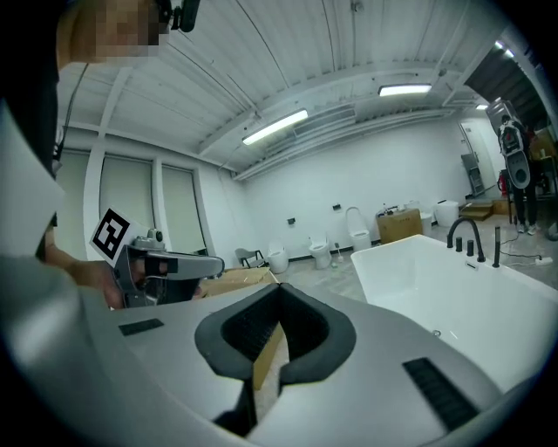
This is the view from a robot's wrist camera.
The z-distance from the camera to the spot at pixel (276, 226) is 3.52 meters.
The range from the camera to the spot at pixel (182, 260) is 0.14 meters.
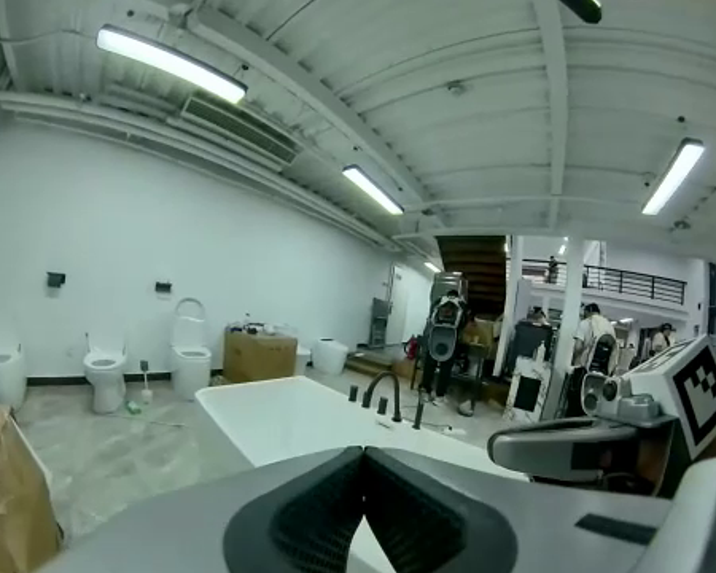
The z-distance from the camera to the spot at pixel (416, 295) is 6.76 meters.
The range from the camera to the tub @ (309, 414) is 1.33 meters.
